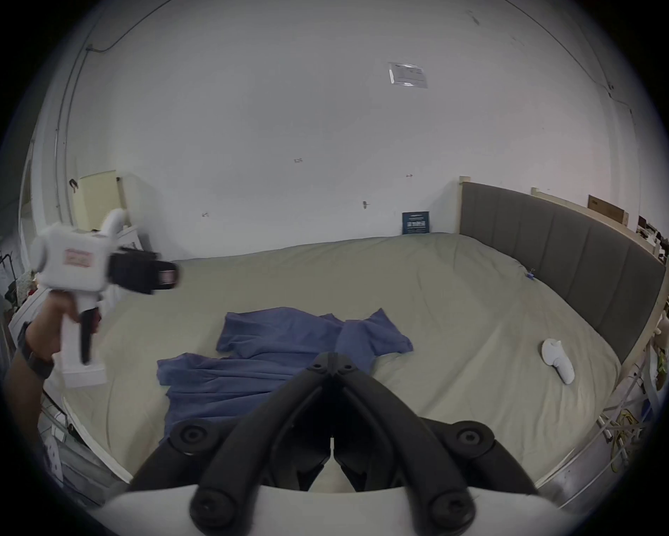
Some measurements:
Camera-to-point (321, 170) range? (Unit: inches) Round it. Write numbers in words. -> thirty-nine inches
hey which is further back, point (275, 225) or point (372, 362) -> point (275, 225)
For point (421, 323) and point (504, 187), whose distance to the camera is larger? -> point (504, 187)
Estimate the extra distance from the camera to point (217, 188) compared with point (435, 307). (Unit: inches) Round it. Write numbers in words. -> twenty inches
